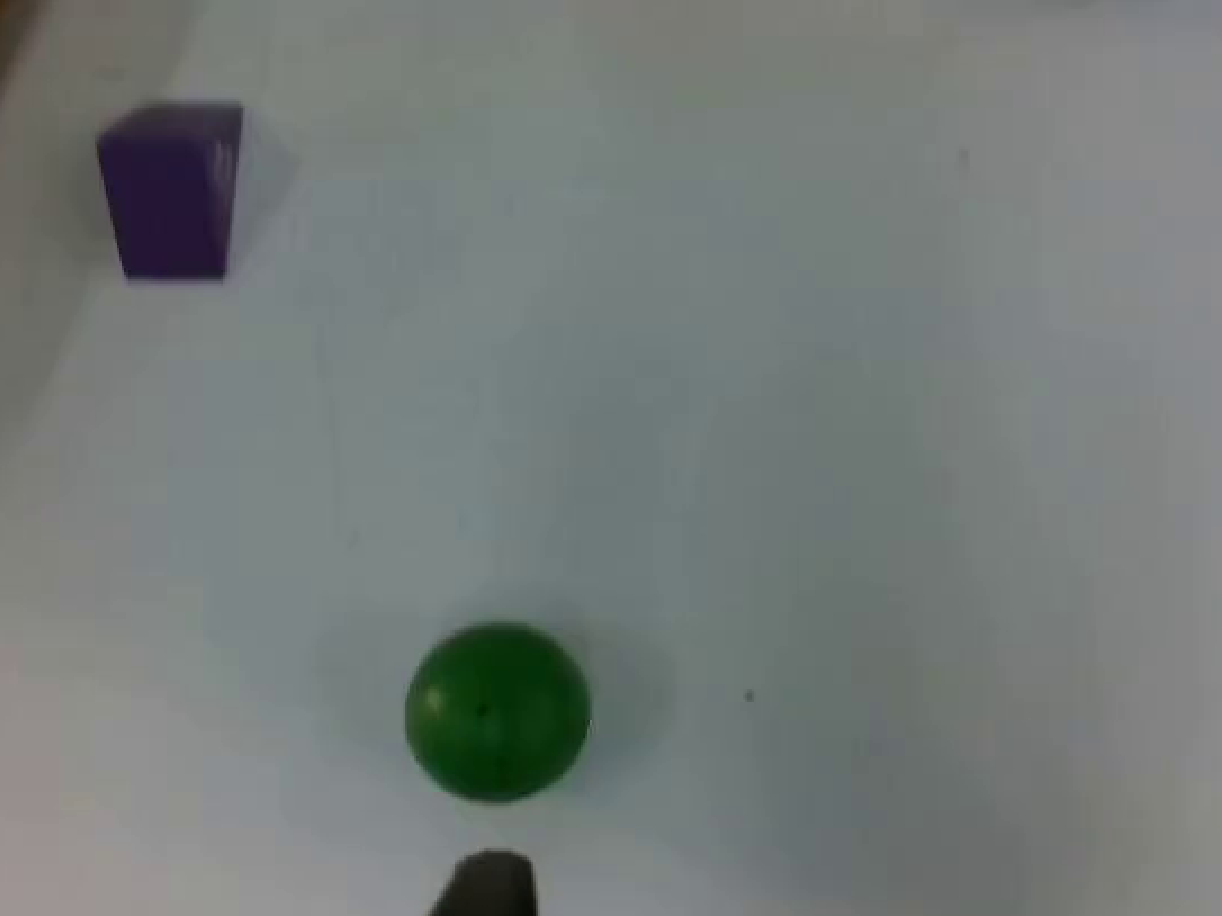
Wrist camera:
If the photo were rotated 90 degrees clockwise, would the green ball appear above or below the block @ (172, 156)?
below

If the photo is revealed on screen with a downward wipe, which of the block @ (172, 156) or the green ball shows up first?
the block

After img = np.fliplr(img), which side of the green ball is the block @ (172, 156) on, right or left?
right

